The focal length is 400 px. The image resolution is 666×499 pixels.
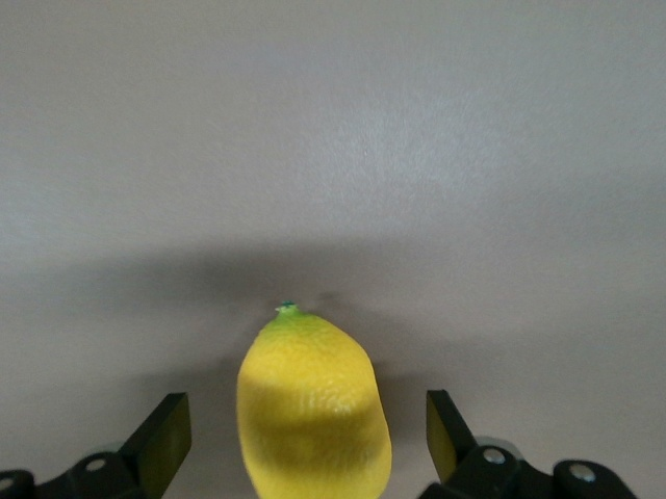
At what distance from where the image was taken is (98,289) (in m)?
0.196

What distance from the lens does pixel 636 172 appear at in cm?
18.7

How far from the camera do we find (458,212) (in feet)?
0.622

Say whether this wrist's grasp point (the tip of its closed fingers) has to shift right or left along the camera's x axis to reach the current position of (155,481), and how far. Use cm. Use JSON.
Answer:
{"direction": "left", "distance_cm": 4.3}

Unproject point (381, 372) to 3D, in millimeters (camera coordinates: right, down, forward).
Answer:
(23, 60, 199)

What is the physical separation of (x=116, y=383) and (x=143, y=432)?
9.9cm

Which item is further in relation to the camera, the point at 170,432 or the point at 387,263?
the point at 387,263

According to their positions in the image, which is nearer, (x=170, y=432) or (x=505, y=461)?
(x=505, y=461)

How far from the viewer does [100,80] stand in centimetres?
18.5

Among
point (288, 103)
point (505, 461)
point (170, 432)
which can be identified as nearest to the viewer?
point (505, 461)

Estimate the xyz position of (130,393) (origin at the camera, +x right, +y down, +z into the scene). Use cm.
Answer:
(-10.3, 7.2, 20.2)

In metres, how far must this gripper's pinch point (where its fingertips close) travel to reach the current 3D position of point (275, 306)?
0.049

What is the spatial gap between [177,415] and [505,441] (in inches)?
5.57

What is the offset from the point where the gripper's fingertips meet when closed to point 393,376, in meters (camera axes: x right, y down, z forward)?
(0.040, 0.002, 0.035)

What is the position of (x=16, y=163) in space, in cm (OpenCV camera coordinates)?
(-15.2, -4.2, 19.0)

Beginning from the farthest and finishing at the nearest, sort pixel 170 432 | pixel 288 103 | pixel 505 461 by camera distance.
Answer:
pixel 288 103 → pixel 170 432 → pixel 505 461

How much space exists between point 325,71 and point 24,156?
0.148 m

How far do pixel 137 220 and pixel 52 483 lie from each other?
118mm

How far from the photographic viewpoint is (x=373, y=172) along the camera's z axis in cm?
18.8

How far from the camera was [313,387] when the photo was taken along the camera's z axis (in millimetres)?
149

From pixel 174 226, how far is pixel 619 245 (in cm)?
21.3

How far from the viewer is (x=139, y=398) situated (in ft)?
0.663

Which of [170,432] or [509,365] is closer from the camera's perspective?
[170,432]

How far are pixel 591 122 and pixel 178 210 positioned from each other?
19.7cm

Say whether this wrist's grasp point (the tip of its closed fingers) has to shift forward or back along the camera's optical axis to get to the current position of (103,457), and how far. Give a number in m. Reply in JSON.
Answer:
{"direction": "back", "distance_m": 0.058}

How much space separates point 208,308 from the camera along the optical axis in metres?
0.196

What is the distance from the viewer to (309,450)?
0.141m
